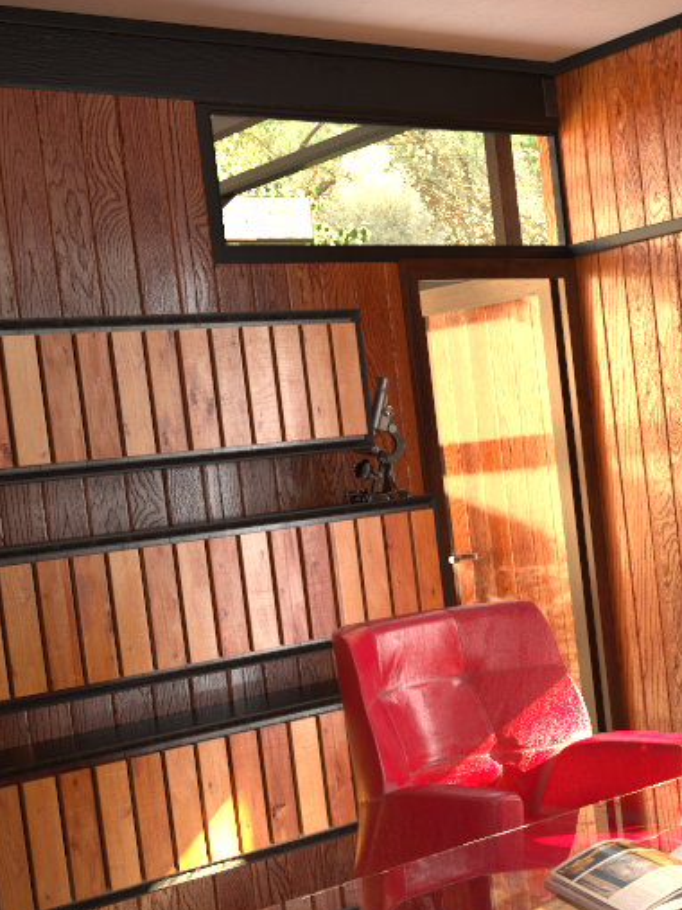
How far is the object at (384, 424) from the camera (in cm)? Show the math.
Edges: (382, 376), (394, 499)
Actual size ≈ 35.8 cm
Size in pixels = √((394 - 382)² + (499 - 376)²) = 124 px
Focal length ≈ 1590 px
Distance from the camera = focal length × actual size / size in pixels = 1590 × 35.8 / 124 = 459.0 cm
